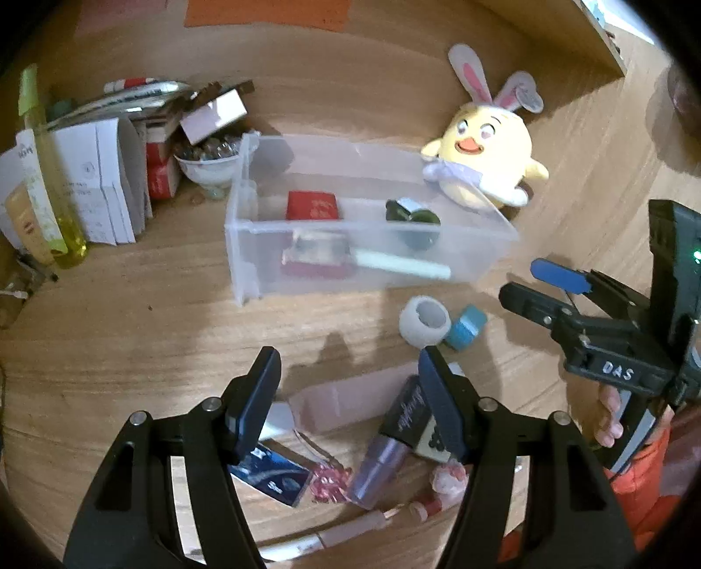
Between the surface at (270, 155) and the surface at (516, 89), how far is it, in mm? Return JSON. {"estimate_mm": 400}
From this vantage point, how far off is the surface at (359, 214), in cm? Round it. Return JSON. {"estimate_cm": 31}
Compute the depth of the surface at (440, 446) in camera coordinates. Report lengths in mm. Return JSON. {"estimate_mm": 140}
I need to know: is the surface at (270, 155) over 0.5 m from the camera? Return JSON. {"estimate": false}
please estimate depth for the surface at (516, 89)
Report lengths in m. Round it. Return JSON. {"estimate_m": 0.29}
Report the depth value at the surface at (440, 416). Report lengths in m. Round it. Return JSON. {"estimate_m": 0.08}
